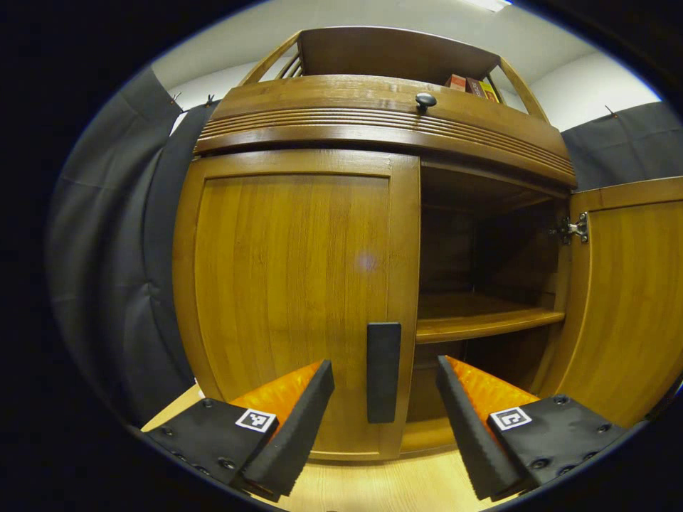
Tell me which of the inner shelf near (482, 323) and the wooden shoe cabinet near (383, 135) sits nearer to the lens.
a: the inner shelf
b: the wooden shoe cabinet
b

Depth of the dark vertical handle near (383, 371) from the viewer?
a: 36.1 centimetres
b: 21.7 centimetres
b

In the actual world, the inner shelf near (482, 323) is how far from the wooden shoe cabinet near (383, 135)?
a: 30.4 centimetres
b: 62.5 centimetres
a

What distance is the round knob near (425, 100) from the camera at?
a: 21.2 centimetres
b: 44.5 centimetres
a

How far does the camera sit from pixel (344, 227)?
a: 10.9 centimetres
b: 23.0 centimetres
b

